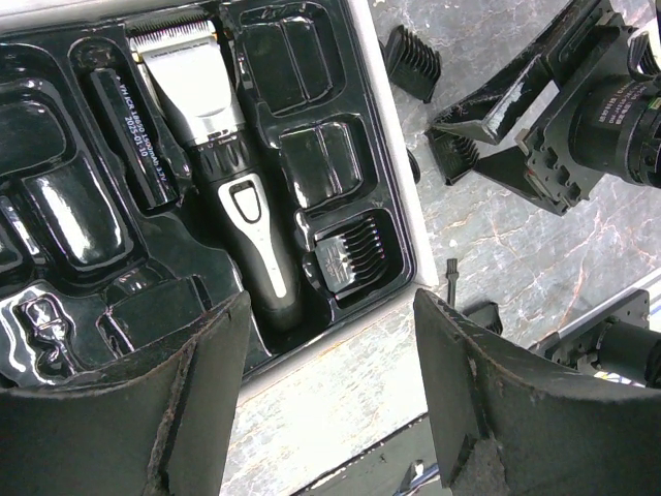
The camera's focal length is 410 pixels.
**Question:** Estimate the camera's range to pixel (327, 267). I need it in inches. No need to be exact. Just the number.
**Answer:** 10

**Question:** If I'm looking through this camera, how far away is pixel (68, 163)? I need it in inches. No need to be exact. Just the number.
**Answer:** 7

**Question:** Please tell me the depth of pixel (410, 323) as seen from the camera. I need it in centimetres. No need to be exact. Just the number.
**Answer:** 35

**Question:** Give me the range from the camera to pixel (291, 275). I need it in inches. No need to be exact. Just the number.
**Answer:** 10

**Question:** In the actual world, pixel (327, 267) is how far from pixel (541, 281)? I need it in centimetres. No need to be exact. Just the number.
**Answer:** 29

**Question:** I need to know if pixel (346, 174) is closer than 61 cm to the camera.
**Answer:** Yes

